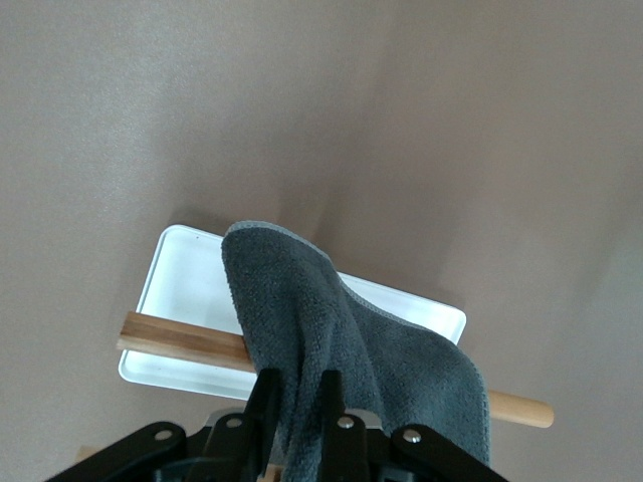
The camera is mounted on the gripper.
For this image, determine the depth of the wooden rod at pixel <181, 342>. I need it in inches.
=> ~6.2 inches.
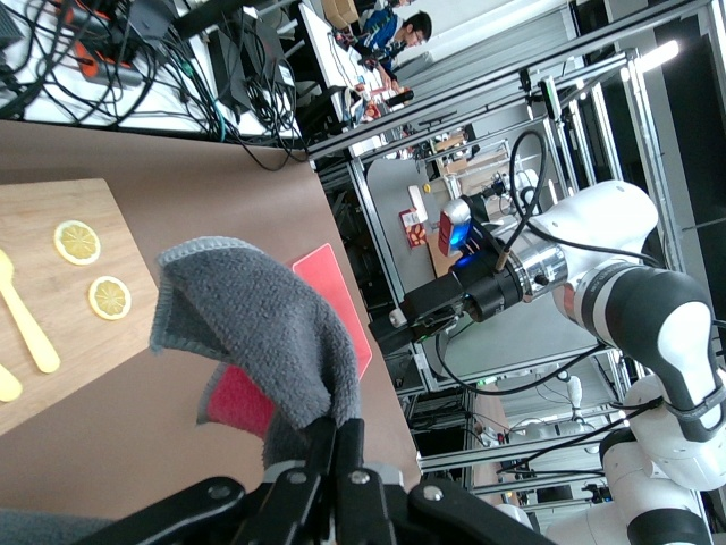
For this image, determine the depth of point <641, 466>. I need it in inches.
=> ~21.5 inches.
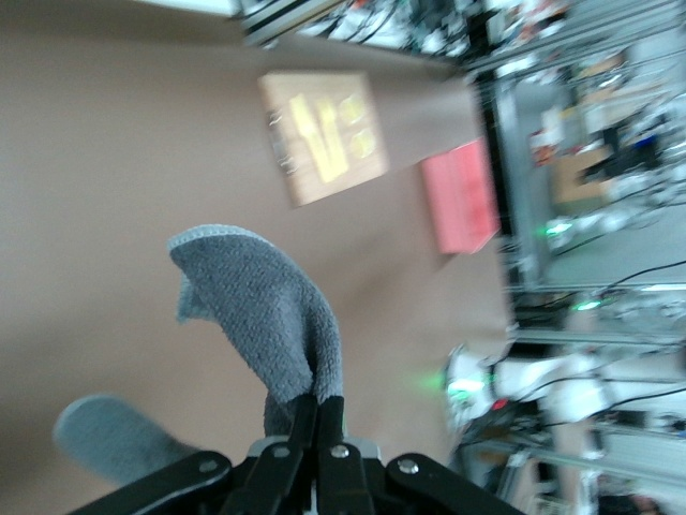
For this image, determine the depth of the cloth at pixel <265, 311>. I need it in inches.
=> ~6.0 inches.
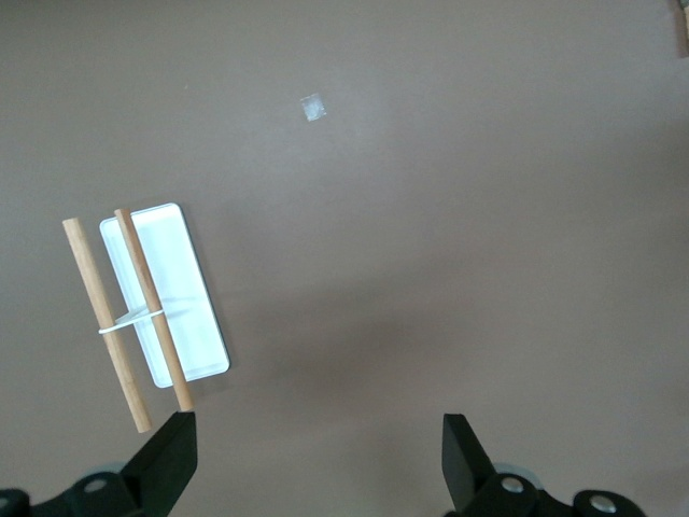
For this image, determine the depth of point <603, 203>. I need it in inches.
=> ~22.9 inches.
